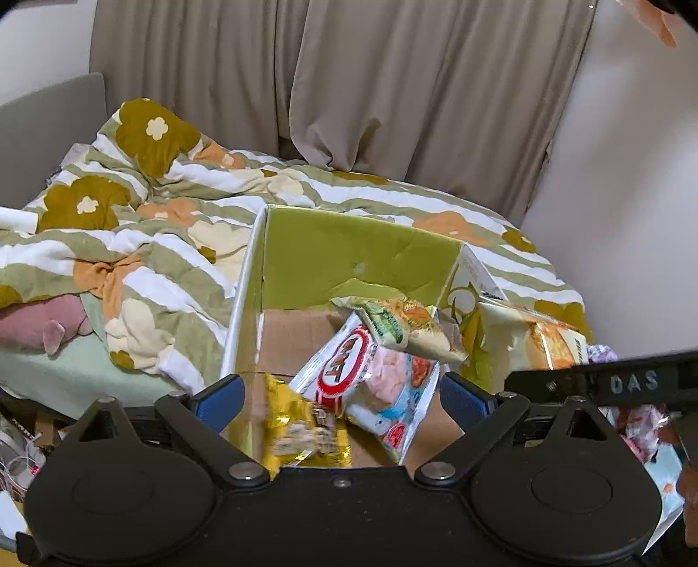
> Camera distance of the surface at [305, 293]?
around 37.9 cm
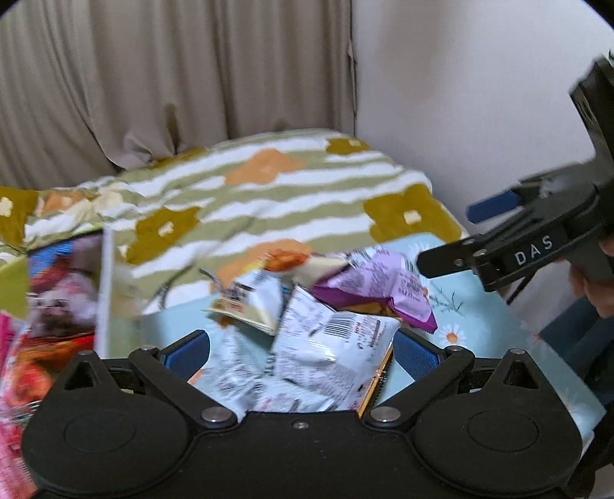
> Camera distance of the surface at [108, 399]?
around 5.6 cm
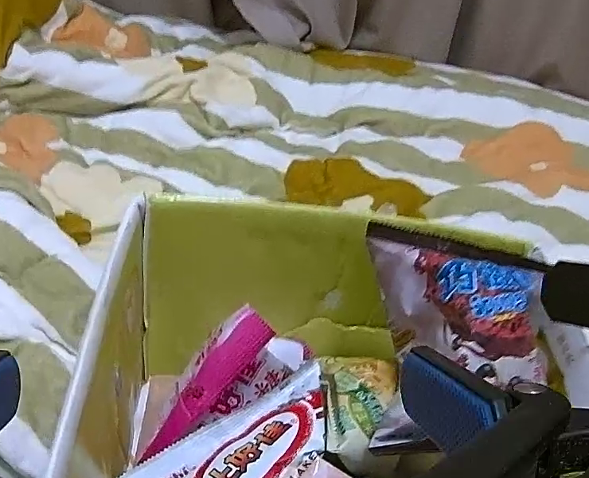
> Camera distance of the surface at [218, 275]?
around 34.0 cm
